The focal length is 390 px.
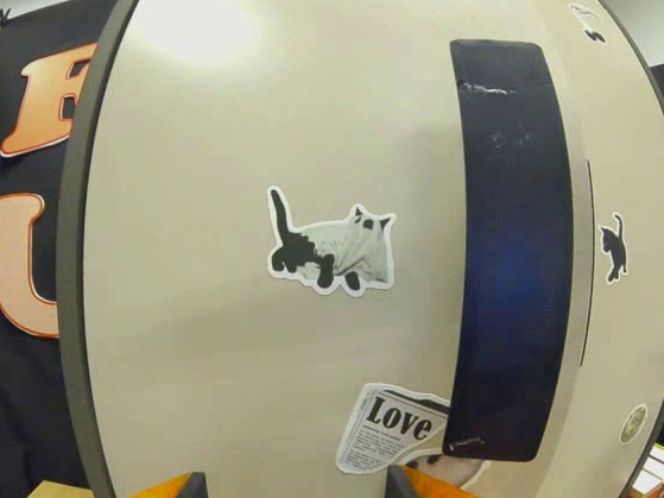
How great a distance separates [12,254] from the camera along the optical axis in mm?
535

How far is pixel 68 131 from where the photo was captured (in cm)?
57.4

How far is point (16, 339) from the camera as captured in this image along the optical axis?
0.533m

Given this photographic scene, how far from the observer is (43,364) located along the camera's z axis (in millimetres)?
543

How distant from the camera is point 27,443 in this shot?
527 millimetres

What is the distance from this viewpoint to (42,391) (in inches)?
21.31

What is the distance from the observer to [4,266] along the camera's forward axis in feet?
1.740

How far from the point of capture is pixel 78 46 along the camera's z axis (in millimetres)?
621

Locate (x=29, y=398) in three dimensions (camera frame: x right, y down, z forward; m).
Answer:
(-0.617, 0.324, 0.534)

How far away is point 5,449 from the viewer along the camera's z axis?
0.500 metres

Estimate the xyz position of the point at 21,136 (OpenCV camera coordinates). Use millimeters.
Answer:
(-610, -297, 553)

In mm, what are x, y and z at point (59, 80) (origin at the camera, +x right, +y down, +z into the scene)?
(-561, -451, 592)
